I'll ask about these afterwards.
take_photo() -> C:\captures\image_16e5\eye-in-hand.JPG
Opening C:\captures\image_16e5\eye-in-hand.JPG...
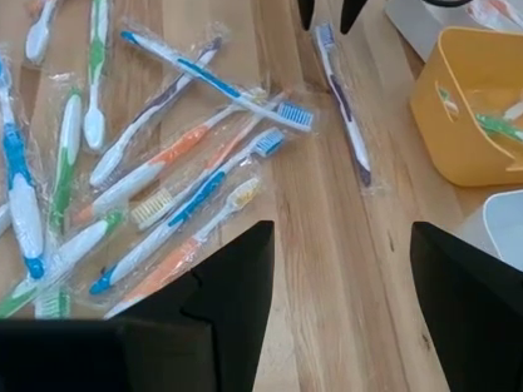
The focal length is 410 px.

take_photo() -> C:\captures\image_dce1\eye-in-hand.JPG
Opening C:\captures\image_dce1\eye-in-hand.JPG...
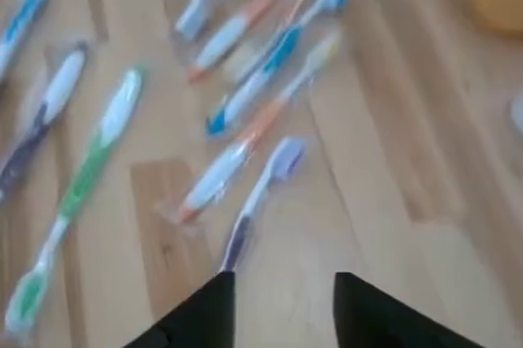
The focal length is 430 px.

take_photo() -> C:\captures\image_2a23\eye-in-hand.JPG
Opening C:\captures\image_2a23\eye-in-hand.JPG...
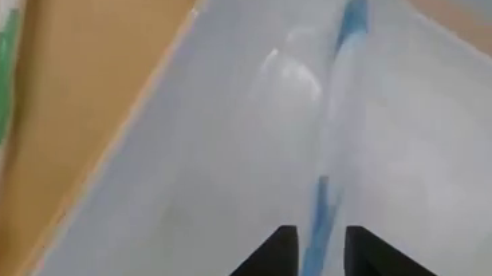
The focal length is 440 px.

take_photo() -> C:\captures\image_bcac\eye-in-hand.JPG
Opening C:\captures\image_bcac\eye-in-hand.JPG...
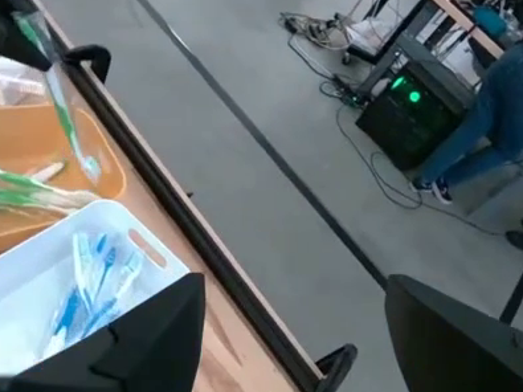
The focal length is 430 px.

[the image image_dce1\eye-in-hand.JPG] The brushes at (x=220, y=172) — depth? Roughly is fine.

Maybe 0.27 m.

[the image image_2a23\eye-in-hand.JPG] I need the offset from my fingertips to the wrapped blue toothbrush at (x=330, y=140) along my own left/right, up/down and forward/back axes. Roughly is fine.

Approximately 0.01 m right, 0.00 m up and 0.08 m forward.

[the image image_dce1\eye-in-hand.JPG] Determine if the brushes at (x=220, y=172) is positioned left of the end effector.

Yes.

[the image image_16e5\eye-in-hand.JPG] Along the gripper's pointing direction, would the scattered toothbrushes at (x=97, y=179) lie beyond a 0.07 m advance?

Yes.

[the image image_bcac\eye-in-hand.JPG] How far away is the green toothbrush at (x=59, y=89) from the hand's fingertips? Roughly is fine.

About 0.35 m.

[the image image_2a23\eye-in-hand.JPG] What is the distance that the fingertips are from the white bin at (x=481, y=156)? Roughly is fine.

I estimate 0.11 m.

